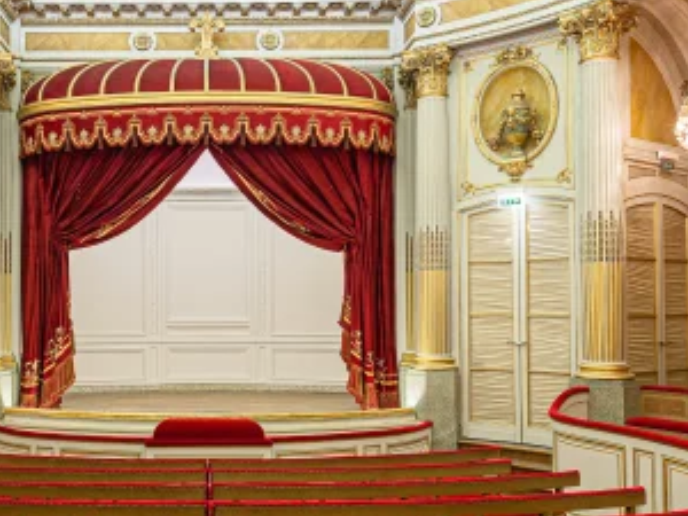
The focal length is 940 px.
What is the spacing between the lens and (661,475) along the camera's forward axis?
7976 mm

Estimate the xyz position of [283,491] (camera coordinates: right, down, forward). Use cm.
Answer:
(-39, 145, 593)

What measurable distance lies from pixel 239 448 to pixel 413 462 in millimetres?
2517

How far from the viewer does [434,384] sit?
11757 mm

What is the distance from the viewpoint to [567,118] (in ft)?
36.2

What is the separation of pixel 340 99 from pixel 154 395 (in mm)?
5191

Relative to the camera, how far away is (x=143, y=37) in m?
12.5

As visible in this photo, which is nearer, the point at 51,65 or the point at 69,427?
the point at 69,427

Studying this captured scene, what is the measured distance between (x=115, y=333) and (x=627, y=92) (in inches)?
310

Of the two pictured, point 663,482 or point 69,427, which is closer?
point 663,482

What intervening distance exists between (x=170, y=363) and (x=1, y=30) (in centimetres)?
549

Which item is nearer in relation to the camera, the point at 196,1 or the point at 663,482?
the point at 663,482

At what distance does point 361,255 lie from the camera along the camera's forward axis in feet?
39.0

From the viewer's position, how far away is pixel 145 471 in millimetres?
7004

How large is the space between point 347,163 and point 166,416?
385 cm

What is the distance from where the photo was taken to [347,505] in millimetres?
5187

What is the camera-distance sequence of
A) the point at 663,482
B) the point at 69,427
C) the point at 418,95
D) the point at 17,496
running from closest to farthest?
the point at 17,496
the point at 663,482
the point at 69,427
the point at 418,95

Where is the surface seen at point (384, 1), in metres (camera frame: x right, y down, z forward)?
(0.52, -3.45, 12.61)

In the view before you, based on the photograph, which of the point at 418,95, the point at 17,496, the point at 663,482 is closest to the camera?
the point at 17,496

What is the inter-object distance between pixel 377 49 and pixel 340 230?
284cm

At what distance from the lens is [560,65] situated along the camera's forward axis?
11103 mm

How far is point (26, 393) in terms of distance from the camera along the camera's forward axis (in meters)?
11.2

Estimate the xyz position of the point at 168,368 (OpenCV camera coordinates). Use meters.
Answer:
(-2.65, 1.66, 14.06)
